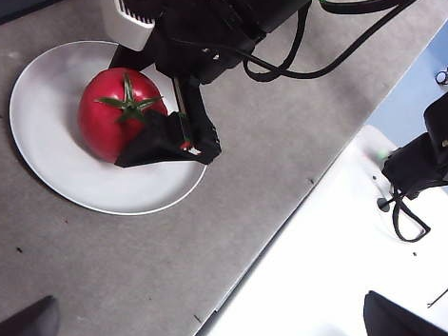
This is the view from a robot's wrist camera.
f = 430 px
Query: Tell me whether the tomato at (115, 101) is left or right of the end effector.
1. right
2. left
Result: 2
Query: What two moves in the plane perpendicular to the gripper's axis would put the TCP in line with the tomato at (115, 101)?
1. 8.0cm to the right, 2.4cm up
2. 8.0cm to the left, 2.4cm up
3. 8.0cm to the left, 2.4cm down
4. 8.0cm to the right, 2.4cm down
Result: 2
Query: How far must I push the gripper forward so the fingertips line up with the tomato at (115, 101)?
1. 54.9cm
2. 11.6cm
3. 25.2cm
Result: 3
